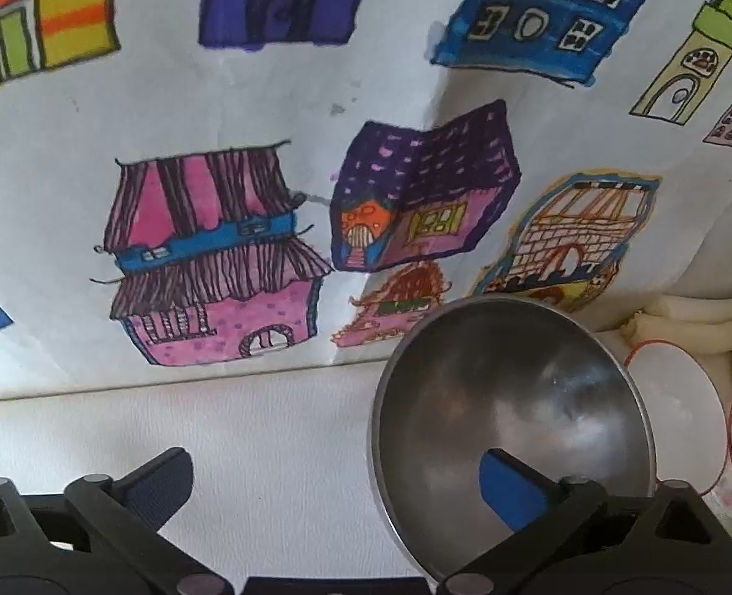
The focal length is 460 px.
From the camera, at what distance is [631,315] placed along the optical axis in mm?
246

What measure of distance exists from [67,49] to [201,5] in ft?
0.10

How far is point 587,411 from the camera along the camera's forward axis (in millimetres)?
181

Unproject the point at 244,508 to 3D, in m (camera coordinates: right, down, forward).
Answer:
(-0.049, 0.085, 0.168)

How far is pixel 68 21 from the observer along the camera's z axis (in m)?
0.06

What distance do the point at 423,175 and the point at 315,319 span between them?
0.08 m

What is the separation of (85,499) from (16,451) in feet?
0.43

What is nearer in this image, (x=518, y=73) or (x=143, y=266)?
(x=518, y=73)

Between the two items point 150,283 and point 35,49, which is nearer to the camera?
point 35,49

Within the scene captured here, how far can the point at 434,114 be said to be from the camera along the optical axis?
11.1 cm

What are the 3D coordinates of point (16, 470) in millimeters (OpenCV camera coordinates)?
(-155, 74, 149)

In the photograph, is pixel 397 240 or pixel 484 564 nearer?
pixel 484 564

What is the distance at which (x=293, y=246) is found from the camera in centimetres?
14.4

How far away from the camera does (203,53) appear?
8.2 centimetres

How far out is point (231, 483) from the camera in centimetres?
17.2

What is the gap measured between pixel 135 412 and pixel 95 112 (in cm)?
13.8

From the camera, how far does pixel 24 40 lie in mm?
62

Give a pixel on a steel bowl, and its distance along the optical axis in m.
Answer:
(512, 412), 0.182 m
